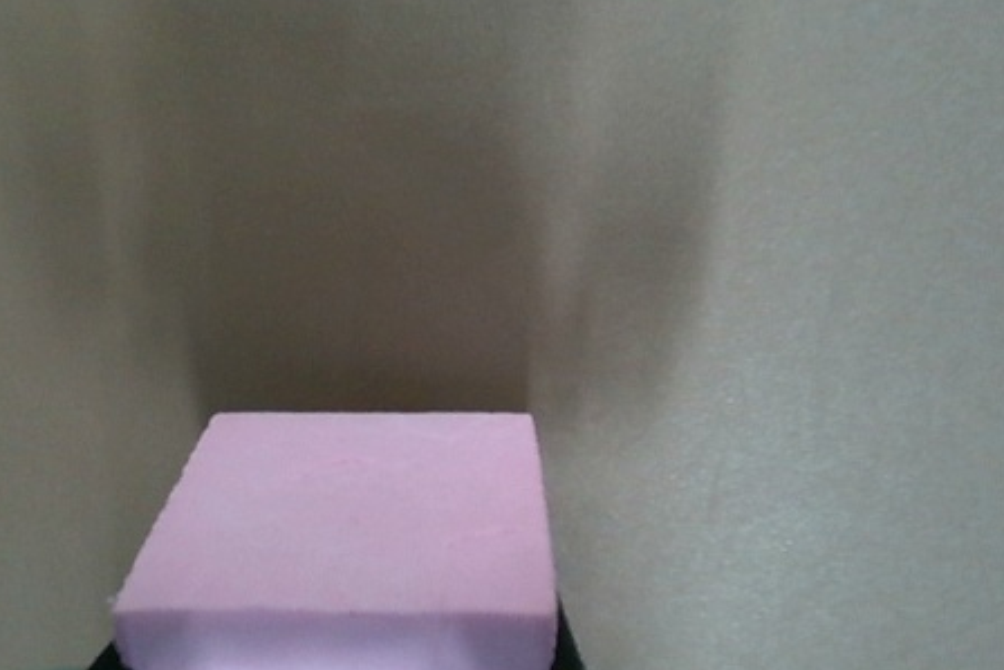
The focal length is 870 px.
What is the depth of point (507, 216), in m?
0.169
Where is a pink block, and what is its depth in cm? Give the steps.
Location: (337, 608)
Edge pixels: (117, 634), (554, 634)
Span in the image = 554 - 117 = 437 px
Physical span: about 6.0 cm
Depth = focal length * physical span / span in the image = 870 * 6.0 / 437 = 11.9 cm
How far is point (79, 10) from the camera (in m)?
0.175
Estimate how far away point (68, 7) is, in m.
0.175
